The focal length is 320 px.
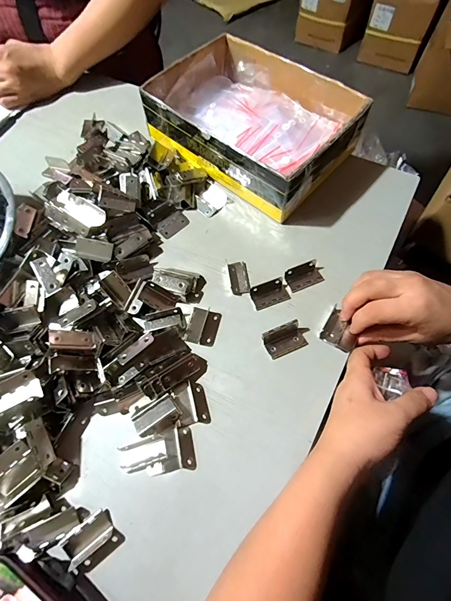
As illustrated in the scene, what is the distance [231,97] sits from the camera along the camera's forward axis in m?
0.470

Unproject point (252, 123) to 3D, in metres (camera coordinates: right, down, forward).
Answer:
(0.036, -0.237, 0.431)

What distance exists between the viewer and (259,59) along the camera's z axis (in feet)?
1.509

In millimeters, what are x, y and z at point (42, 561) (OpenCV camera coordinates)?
(-149, 213, 263)

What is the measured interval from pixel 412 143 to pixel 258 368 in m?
1.722

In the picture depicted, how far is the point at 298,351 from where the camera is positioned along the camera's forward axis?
34.0cm

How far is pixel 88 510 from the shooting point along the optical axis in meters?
0.289

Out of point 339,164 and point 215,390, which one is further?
point 339,164

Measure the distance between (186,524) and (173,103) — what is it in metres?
0.510

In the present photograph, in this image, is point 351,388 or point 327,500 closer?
point 327,500

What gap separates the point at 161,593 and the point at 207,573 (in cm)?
3.9

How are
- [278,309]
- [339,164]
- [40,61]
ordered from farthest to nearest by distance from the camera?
[40,61], [339,164], [278,309]

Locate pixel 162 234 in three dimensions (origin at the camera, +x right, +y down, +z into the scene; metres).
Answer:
(-0.081, -0.084, 0.413)

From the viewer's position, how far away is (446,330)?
30.4 centimetres

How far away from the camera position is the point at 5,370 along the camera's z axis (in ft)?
1.003

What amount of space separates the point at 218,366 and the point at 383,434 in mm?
161

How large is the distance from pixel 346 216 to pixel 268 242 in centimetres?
10.8

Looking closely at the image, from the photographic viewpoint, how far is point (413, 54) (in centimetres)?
166.0

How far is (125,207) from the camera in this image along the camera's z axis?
0.388 m

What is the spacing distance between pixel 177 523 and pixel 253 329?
19.3 centimetres

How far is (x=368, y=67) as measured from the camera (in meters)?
1.810

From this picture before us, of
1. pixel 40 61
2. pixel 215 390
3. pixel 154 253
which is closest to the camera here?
pixel 215 390

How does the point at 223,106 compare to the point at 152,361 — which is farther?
the point at 223,106
